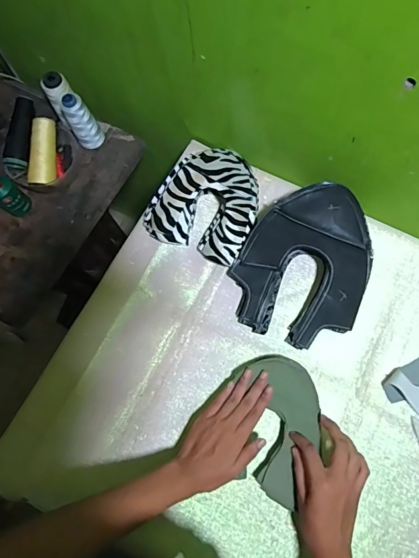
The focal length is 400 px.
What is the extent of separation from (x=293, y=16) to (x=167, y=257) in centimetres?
38.9

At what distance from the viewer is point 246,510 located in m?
0.568

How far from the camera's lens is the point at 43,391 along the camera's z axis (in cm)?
61.5

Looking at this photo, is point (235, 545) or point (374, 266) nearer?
point (235, 545)

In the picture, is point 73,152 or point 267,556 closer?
point 267,556

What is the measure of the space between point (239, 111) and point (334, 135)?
153mm

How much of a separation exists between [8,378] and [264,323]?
4.100 ft

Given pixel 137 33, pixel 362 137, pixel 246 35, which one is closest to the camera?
pixel 246 35

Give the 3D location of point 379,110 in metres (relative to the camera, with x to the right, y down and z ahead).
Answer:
(0.197, -0.195, 0.435)

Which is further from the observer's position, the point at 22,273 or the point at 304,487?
the point at 22,273

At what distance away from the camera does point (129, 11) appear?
516 millimetres

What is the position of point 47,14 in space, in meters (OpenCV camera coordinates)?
(-0.265, -0.433, 0.637)

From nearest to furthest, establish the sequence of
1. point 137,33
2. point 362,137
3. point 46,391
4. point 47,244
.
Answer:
point 362,137, point 137,33, point 46,391, point 47,244

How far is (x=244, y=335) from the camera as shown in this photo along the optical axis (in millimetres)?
624

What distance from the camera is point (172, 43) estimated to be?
0.525 meters

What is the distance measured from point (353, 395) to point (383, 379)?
0.170ft

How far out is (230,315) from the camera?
0.634 m

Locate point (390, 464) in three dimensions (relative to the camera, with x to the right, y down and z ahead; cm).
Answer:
(25.2, 25.5, 56.3)

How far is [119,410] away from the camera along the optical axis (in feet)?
2.028

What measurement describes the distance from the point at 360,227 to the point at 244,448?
1.113 feet

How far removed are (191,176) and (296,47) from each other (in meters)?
0.255

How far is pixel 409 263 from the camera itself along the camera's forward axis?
2.057 feet

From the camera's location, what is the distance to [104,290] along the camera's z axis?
65.9cm
